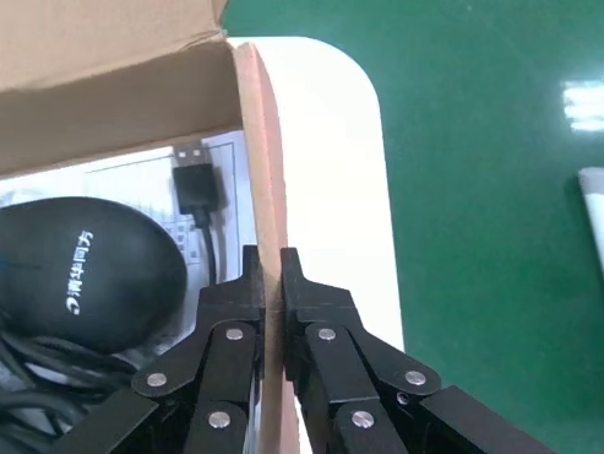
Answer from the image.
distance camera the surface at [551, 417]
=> 93.7 centimeters.
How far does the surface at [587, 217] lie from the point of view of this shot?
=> 103.7 centimeters.
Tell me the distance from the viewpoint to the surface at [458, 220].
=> 101.0 centimeters.
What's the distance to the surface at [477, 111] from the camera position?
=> 106.9 centimeters.
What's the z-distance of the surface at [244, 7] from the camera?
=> 107.2 centimeters.
